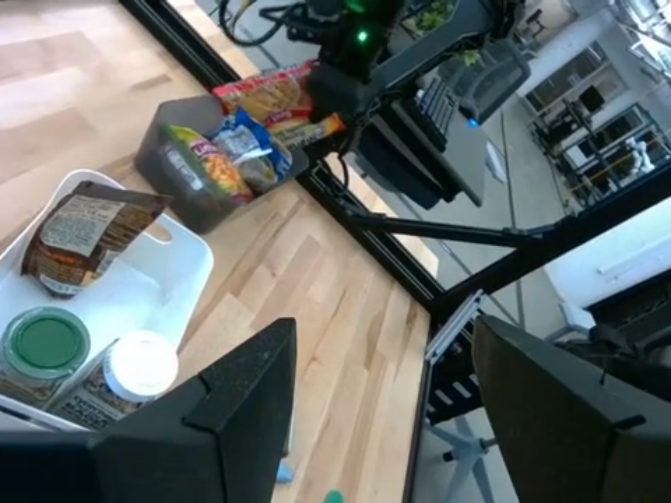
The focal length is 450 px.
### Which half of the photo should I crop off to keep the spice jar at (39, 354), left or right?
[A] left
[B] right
B

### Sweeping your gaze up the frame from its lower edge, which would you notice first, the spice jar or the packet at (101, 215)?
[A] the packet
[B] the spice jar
B

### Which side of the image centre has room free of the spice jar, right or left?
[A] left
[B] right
B

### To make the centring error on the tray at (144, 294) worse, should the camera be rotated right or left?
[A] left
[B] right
B

